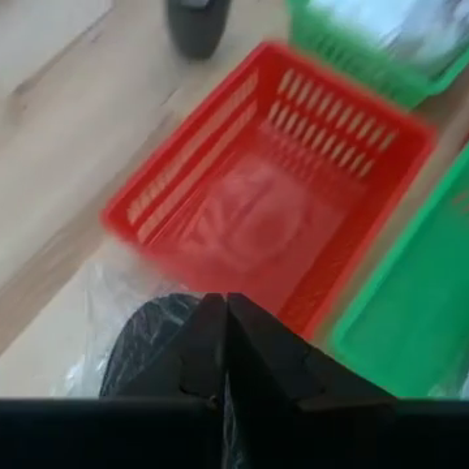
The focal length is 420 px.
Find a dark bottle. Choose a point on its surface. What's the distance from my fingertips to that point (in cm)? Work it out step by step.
Where the fingertips would meet: at (230, 312), depth ≈ 11.0 cm
Dark bottle: at (205, 21), depth ≈ 27.3 cm
Forward = object depth - fingertip depth = 27.3 - 11.0 = 16.3 cm
Right of the fingertips ≈ -0.1 cm
Down from the fingertips ≈ -16.0 cm
Straight-line distance = sqrt(forward^2 + right^2 + down^2) = sqrt(16.3^2 + (-0.1)^2 + (-16.0)^2) = 22.8 cm
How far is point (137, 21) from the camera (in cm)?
33.5
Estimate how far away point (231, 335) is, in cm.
8.7
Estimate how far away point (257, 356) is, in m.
0.074
